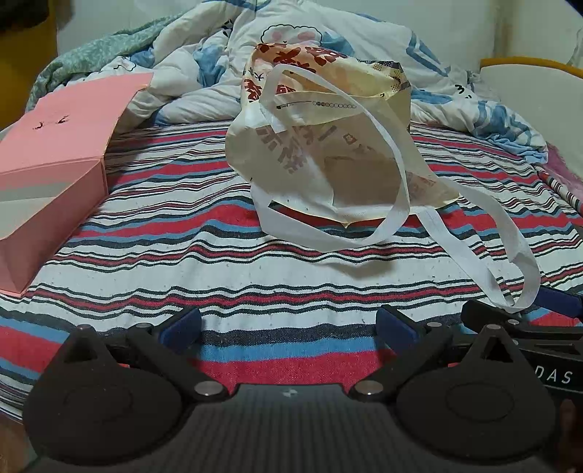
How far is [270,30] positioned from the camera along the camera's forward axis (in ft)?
1.966

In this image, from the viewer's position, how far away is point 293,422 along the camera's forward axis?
0.159 ft

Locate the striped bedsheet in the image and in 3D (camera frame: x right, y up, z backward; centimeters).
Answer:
(218,273), at (-5.8, -2.3, -20.5)

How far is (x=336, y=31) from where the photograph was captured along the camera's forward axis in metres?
0.655

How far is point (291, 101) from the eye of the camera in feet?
0.602

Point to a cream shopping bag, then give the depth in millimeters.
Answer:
(328,145), 212 millimeters

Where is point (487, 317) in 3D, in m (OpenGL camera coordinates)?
(0.114, -0.044, -0.126)

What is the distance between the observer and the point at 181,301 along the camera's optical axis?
0.590ft

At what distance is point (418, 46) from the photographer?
0.647 metres

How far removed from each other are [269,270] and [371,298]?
3.18 inches

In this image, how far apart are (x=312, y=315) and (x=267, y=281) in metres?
0.045

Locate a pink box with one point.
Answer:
(51, 160)

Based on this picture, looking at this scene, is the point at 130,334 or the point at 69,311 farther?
the point at 69,311

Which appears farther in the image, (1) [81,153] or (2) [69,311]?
(1) [81,153]

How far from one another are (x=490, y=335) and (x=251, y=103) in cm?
20.5

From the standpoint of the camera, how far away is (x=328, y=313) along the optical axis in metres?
0.181

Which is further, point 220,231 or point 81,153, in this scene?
point 81,153

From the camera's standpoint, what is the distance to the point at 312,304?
0.610 ft

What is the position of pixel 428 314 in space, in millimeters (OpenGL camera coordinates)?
(100, -53, -181)

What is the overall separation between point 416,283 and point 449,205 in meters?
0.167
